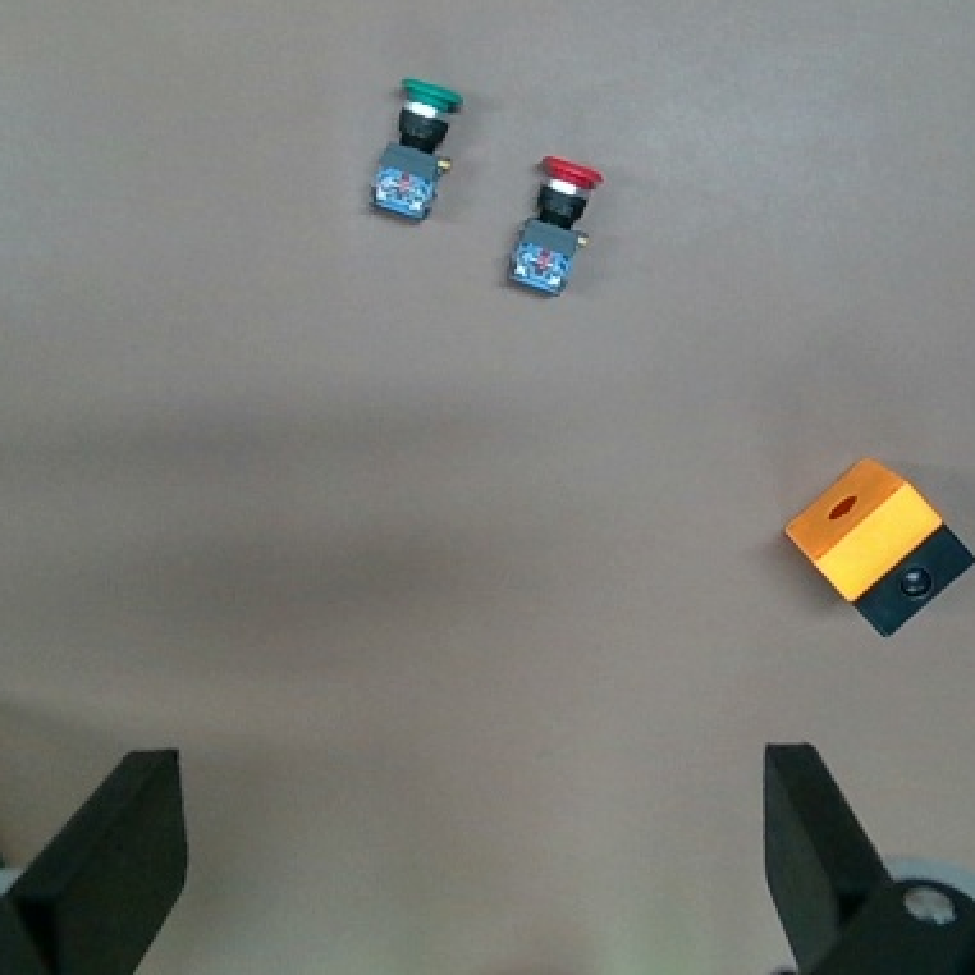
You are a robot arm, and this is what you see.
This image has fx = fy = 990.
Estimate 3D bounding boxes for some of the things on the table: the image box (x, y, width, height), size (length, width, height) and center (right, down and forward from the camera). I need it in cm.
- orange and black box: [786, 458, 189, 179], [7.4, 7.2, 7.6], [23.6, 3.0, 60.4] cm

